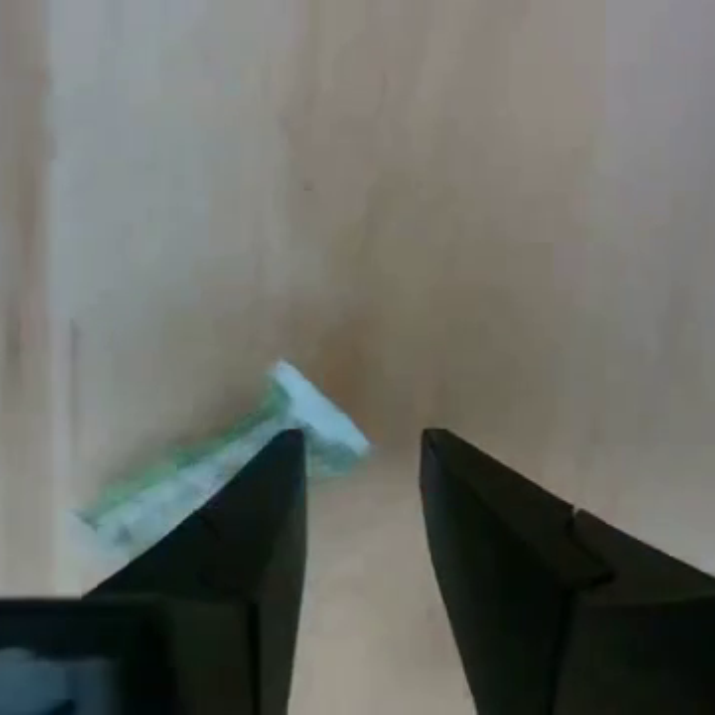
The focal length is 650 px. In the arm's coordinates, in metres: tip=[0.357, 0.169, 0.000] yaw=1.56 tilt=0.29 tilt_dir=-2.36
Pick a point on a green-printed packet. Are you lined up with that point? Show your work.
Green-printed packet: at (217, 457)
Spot straight below the gripper: (382, 455)
Error right in the image ≈ -0.029 m
Error up in the image ≈ -0.001 m
Image right, in the arm's axes = (cos(yaw), sin(yaw)) = (cos(1.56), sin(1.56)) = (0.011, 1.000)
Image up, in the arm's axes = (-sin(yaw), cos(yaw)) = (-1.000, 0.011)
Move = error right * image right + error up * image up = -0.029 * (0.011, 1.000) + (-0.001) * (-1.000, 0.011) = (0.001, -0.029) m
New position = tip + move = (0.357, 0.169) + (0.001, -0.029) = (0.358, 0.140) m
Distance to move = sqrt(0.001^2 + (-0.029)^2) = 0.029 m
Lined up (within 0.02 m)? 0.029 >= 0.02, so no
